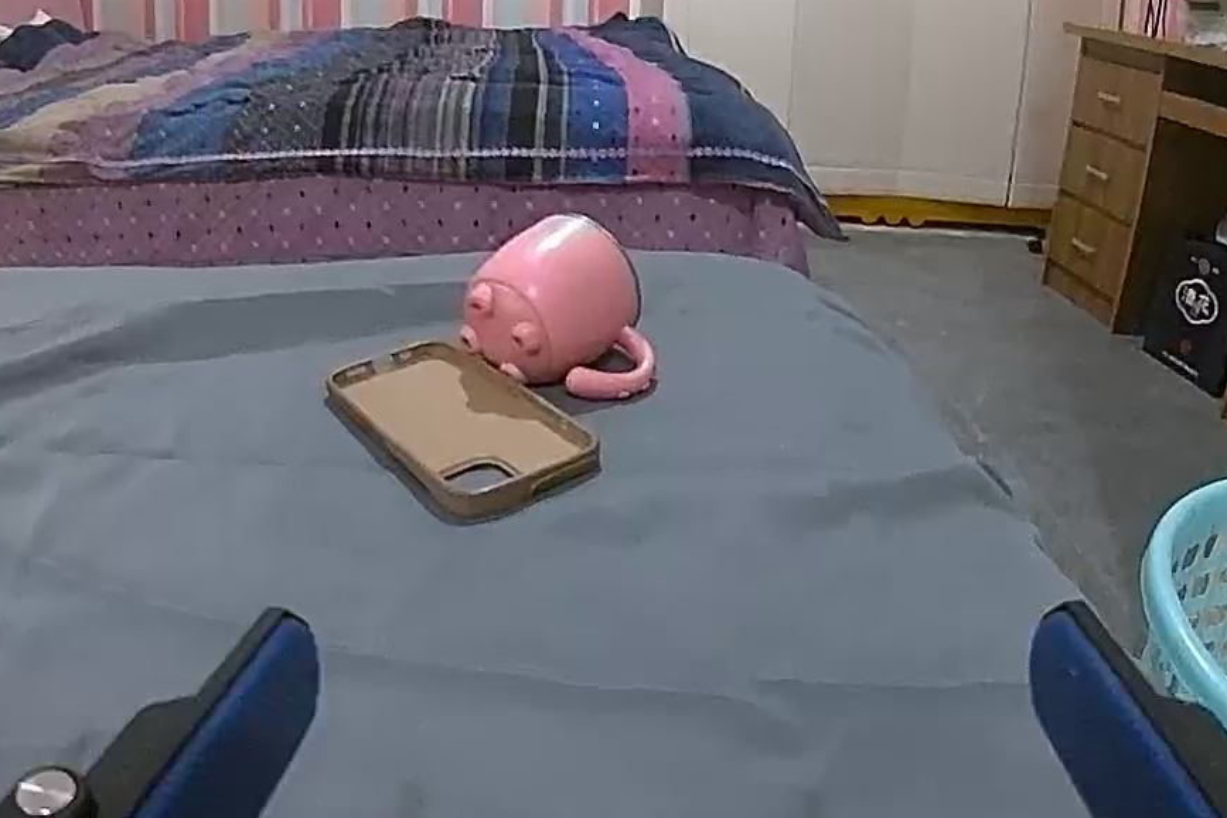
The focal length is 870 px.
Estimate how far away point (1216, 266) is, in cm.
167.3
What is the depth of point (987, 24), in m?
2.513
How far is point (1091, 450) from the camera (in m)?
1.437
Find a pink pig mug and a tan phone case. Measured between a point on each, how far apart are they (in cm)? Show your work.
Pink pig mug: at (552, 297), depth ≈ 41.8 cm
Tan phone case: at (435, 405), depth ≈ 40.8 cm
Gap across the image ≈ 7.6 cm
Depth gap = 41.8 − 40.8 = 1.0 cm
Straight-line distance = √(gap across the image² + depth gap²) = √(7.6² + 1.0²) = 7.7 cm
